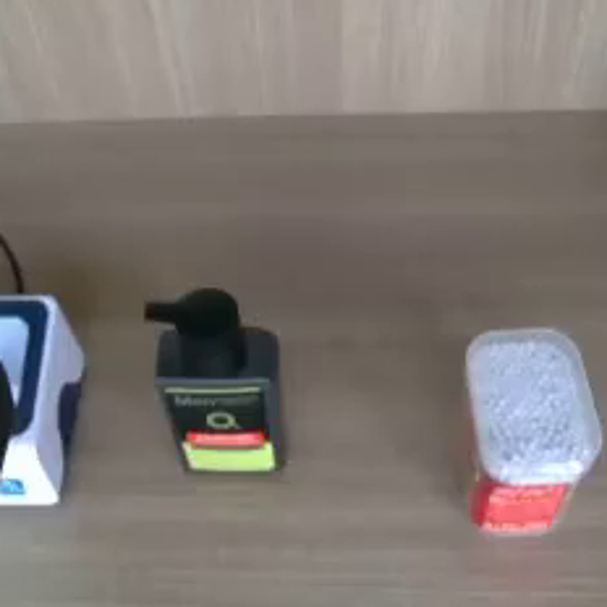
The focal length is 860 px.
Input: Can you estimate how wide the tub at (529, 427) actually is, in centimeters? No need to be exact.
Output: Approx. 6 cm.
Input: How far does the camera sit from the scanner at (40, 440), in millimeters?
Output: Approx. 468 mm.
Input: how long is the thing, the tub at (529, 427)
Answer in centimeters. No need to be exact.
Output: Approx. 11 cm.
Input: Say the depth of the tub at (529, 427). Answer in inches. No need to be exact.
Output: Approx. 17 in.
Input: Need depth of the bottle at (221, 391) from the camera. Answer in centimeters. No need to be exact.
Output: Approx. 42 cm.
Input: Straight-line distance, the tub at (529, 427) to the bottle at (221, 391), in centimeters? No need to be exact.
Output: Approx. 16 cm.
